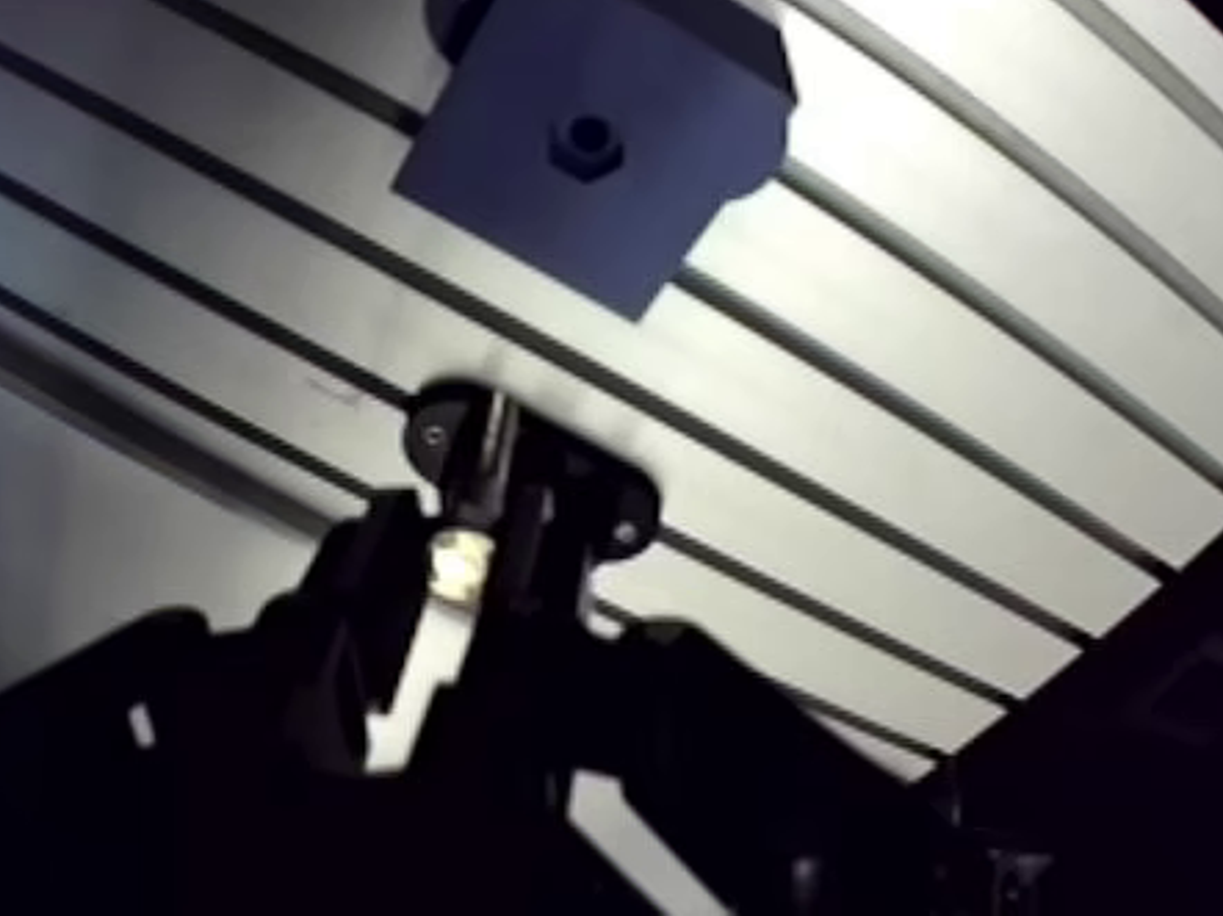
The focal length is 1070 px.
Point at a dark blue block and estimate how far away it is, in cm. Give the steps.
Position in the image: (615, 103)
Endpoints: (468, 40), (739, 195)
Span in pixels = sqrt((739 - 468)^2 + (195 - 40)^2) = 312 px
True span ≈ 7.6 cm
Distance = focal length * true span / span in pixels = 1070 * 7.6 / 312 = 26.1 cm
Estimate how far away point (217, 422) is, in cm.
39.8
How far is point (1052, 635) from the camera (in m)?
0.44
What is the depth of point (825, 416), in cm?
37.9
